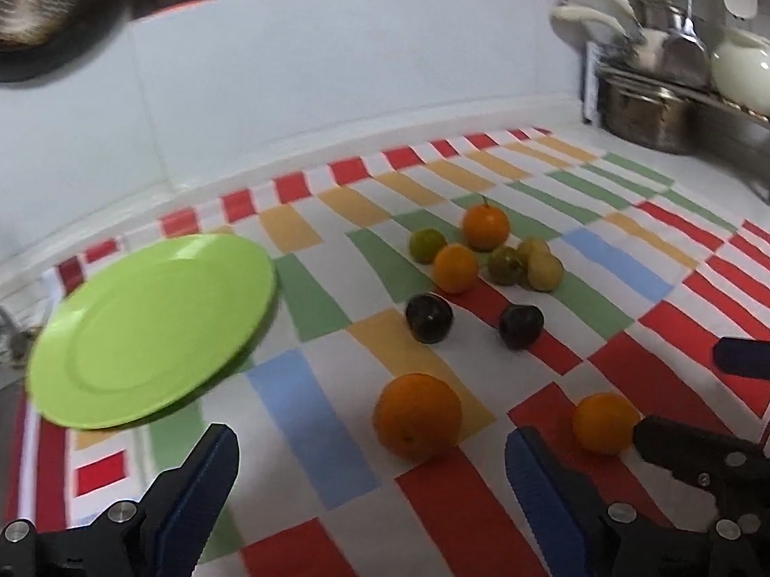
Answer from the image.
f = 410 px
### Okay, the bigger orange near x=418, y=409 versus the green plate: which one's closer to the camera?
The bigger orange.

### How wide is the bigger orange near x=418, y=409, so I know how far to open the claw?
1.5 inches.

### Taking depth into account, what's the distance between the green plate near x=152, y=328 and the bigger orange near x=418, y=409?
8.9 inches.

